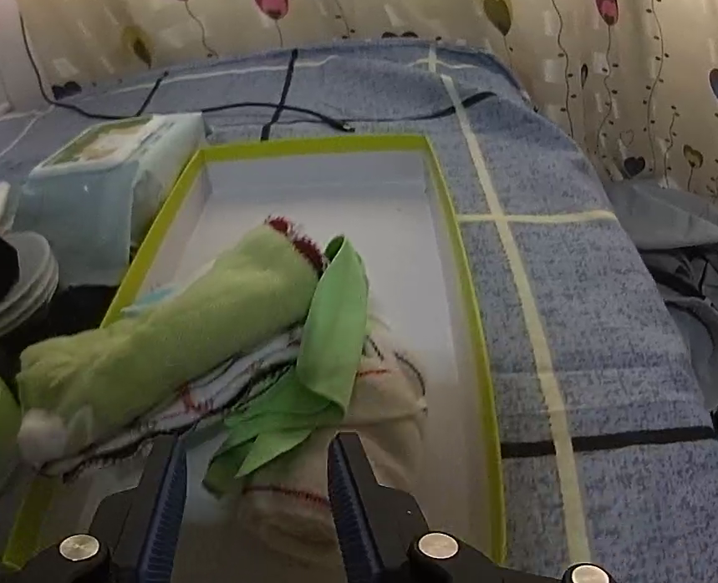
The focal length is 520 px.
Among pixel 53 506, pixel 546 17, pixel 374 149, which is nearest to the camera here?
pixel 53 506

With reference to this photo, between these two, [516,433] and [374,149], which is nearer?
[516,433]

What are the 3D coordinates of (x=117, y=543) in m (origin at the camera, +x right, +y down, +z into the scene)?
(-0.038, 0.041, 0.070)

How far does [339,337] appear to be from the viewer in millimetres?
146

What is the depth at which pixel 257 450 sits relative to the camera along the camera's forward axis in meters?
0.135

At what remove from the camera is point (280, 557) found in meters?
0.155

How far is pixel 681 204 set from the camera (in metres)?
0.587

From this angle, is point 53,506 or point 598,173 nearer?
point 53,506

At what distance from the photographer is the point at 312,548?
13.5cm

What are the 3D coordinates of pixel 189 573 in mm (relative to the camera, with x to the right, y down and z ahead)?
(-54, 96, 149)

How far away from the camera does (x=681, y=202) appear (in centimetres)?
59.1

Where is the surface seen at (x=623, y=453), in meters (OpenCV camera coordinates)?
(0.108, 0.060, 0.178)

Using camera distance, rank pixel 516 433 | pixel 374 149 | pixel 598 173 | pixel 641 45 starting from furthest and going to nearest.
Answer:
pixel 598 173 → pixel 641 45 → pixel 374 149 → pixel 516 433

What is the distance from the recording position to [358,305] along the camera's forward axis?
0.151 metres

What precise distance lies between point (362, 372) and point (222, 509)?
0.074 meters

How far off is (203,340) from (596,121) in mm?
670

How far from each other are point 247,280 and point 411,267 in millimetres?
137

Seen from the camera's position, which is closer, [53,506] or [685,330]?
[53,506]

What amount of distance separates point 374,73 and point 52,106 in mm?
430

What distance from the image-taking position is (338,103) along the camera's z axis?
0.455 metres

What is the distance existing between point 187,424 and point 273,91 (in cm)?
43.8

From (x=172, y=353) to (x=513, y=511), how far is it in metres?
0.127

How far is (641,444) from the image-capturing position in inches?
7.05
